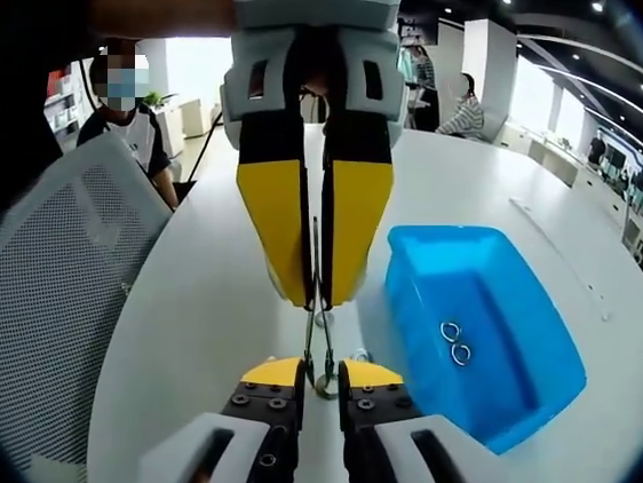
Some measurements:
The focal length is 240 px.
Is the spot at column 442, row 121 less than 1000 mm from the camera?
No.

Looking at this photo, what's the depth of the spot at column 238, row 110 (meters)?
About 0.077 m.

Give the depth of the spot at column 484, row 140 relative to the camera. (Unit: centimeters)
164.2 cm from the camera.

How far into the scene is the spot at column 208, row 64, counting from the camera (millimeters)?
Around 3037 mm.

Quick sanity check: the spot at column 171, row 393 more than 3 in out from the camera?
Yes.

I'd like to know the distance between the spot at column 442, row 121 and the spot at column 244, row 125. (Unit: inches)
Approximately 96.5 in.

